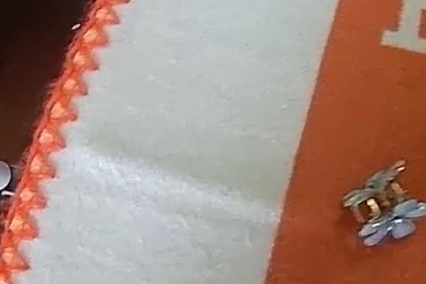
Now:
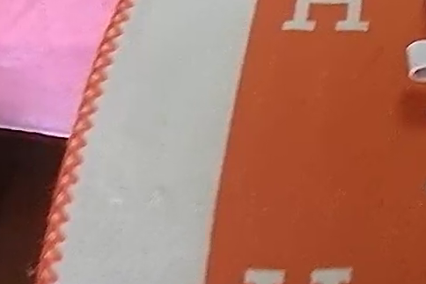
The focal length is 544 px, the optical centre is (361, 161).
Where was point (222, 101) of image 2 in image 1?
out of view
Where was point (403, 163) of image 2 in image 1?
out of view
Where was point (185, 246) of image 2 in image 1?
out of view
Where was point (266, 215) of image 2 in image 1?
out of view
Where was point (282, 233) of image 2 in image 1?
out of view
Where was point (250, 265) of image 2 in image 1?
out of view
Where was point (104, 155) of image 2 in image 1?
out of view
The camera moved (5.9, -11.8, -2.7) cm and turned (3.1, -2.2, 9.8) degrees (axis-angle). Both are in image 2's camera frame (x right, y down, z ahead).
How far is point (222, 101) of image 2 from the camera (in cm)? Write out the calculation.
Match in image 1: out of view, so can't triangulate
Estimated depth ≈ 25.6 cm
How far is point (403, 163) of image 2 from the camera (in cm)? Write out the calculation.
Match in image 1: out of view, so can't triangulate
Estimated depth ≈ 25.2 cm
